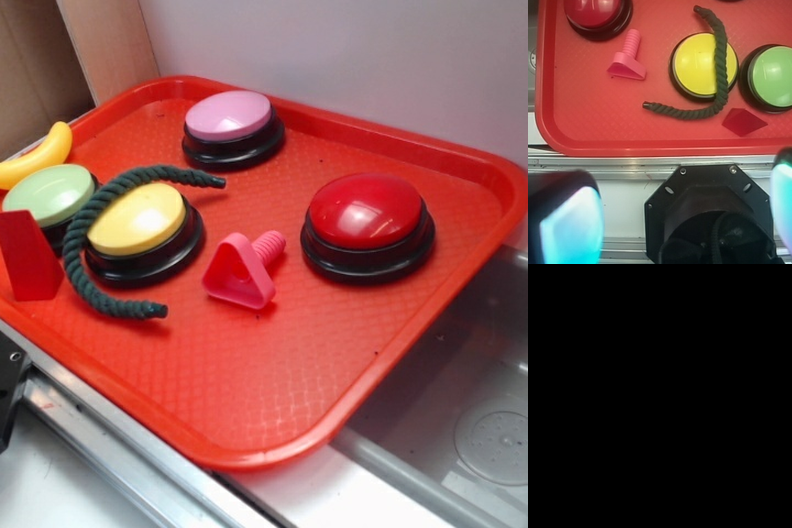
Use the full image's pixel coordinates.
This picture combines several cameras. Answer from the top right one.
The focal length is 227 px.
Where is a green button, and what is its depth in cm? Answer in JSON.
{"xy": [780, 76], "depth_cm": 26.1}
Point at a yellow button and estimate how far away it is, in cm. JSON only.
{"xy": [704, 63], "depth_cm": 25.4}
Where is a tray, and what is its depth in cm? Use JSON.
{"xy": [568, 134], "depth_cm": 28.5}
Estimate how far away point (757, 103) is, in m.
0.276
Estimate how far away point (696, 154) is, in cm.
27.9
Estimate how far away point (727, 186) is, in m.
0.266
